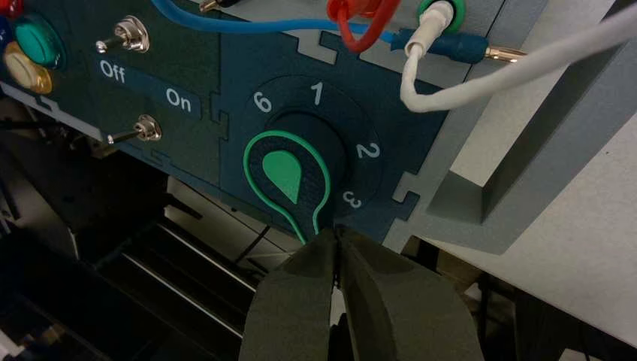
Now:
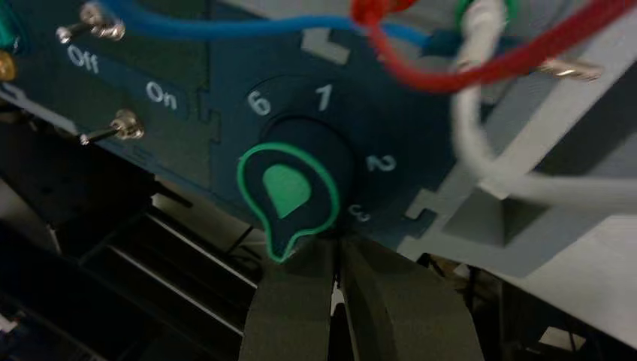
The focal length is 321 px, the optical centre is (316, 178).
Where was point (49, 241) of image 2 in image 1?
[68, 244]
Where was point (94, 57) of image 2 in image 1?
[121, 69]
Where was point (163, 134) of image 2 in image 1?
[178, 136]
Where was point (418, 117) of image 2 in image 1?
[396, 106]
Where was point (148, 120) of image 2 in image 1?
[165, 124]
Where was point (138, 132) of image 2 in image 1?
[156, 135]
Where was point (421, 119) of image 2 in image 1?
[399, 108]
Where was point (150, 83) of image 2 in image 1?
[169, 90]
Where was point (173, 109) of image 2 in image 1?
[189, 111]
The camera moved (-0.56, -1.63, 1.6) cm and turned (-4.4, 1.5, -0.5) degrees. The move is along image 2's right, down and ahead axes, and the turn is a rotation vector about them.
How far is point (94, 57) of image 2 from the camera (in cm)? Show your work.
Match in image 1: (121, 69)
Lens distortion: small
Without the rotation = (121, 69) rotated by (4.4, -1.5, 0.5) degrees = (104, 37)
Parallax in y = 37 - 57 = -20 px
Pixels from centre = 37 - 178 = -141 px
Depth = (focal length * move down - pixels from centre * move ahead) / parallax = (321 * (-1.63) - (-141) * 1.6) / (-20) = (-523.23 - (-225.6)) / (-20) = -297.63 / (-20) = 14.9 cm
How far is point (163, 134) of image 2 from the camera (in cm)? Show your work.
Match in image 1: (178, 136)
Lens distortion: small
Without the rotation = (178, 136) rotated by (4.4, -1.5, 0.5) degrees = (166, 109)
Parallax in y = 109 - 134 = -25 px
Pixels from centre = 109 - 178 = -69 px
Depth = (focal length * move down - pixels from centre * move ahead) / parallax = (321 * (-1.63) - (-69) * 1.6) / (-25) = (-523.23 - (-110.4)) / (-25) = -412.83 / (-25) = 16.5 cm
